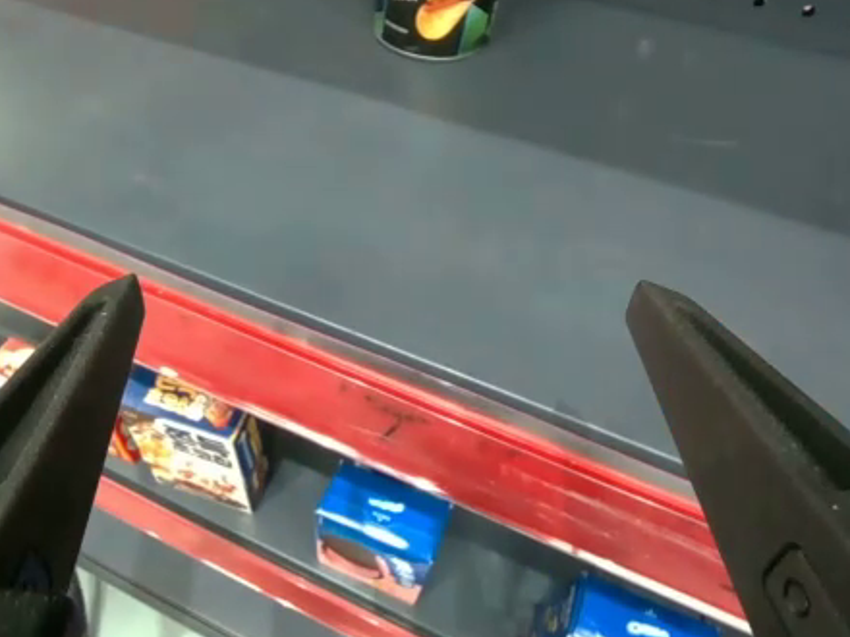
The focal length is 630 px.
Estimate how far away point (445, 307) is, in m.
0.266
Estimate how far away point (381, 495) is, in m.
0.475
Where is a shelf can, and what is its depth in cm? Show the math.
Position in the image: (435, 6)
Edges: (375, 15), (493, 15)
Size in pixels = 493 - 375 = 118 px
Actual size ~ 6.8 cm
Distance from the camera = focal length * actual size / size in pixels = 630 * 6.8 / 118 = 36.3 cm
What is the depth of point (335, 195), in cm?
30.4
